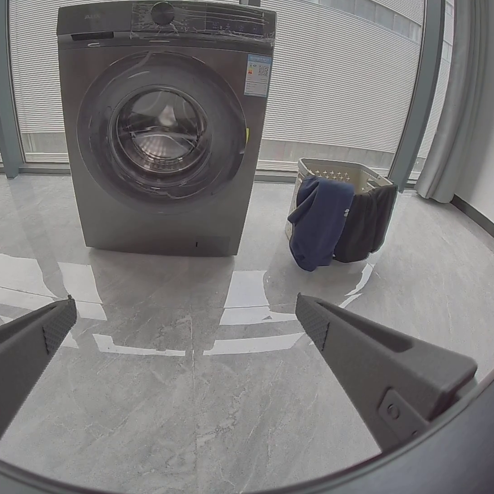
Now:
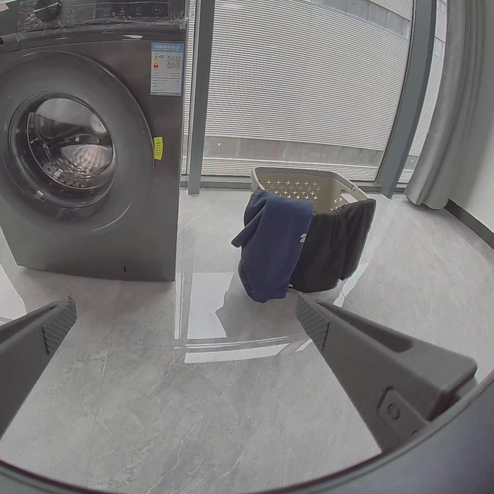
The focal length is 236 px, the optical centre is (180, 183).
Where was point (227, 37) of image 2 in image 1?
hidden
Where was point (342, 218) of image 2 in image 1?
[373, 198]
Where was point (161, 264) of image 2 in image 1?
[229, 239]
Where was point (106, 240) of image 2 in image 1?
[185, 217]
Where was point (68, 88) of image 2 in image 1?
[173, 83]
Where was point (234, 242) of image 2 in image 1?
[290, 219]
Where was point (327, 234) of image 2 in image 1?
[362, 211]
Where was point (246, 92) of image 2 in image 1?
[279, 94]
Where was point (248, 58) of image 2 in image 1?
[282, 64]
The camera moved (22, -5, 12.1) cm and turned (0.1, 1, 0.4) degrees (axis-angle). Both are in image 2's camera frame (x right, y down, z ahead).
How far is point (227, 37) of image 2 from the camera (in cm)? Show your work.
In image 1: hidden, so can't triangulate
Depth ≈ 109.7 cm
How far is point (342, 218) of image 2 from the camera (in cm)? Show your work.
In image 1: (373, 198)
Lens distortion: too large to triangulate
Depth ≈ 60.1 cm
